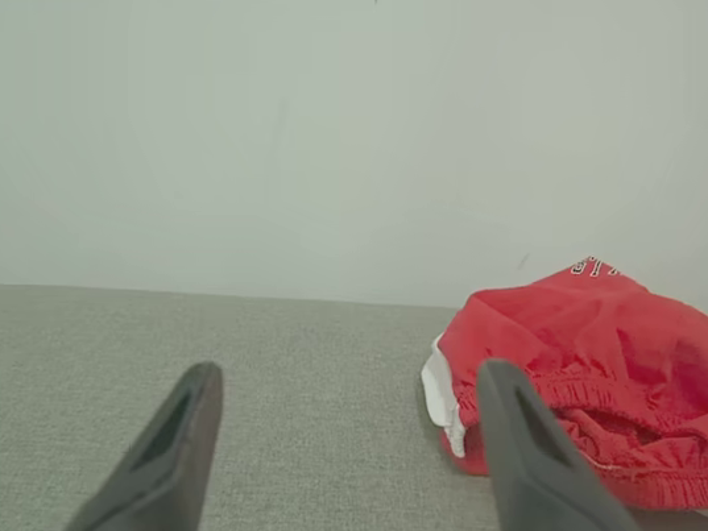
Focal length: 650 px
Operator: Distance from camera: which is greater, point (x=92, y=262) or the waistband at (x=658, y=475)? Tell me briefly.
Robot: Of the two, point (x=92, y=262) and the waistband at (x=658, y=475), the farther is point (x=92, y=262).
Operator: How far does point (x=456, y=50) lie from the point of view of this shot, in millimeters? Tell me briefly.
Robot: Relative to the camera, point (x=456, y=50) sits at a depth of 643 millimeters.
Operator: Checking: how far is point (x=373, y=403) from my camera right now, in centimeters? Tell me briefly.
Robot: From the lens, point (x=373, y=403) is about 36.1 centimeters away.
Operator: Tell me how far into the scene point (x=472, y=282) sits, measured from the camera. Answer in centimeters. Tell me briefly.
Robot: The depth of point (x=472, y=282) is 70.7 centimeters.
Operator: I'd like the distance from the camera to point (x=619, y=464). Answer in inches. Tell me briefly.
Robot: Point (x=619, y=464) sits 10.5 inches from the camera.
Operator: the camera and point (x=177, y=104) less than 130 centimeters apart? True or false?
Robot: true
